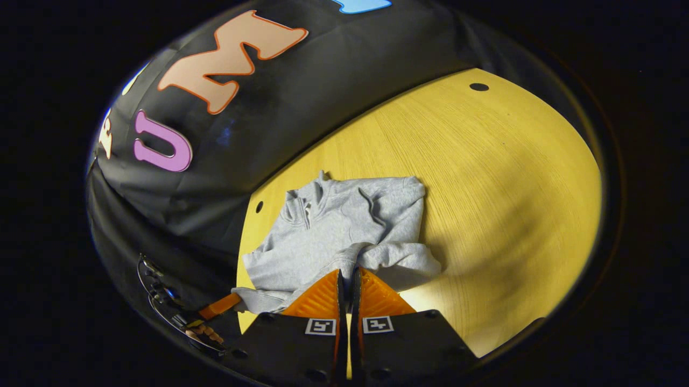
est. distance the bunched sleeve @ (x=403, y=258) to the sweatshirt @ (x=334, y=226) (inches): 7
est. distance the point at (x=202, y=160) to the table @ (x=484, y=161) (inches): 27
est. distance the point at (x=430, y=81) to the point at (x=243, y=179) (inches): 28
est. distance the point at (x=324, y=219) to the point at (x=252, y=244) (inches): 14
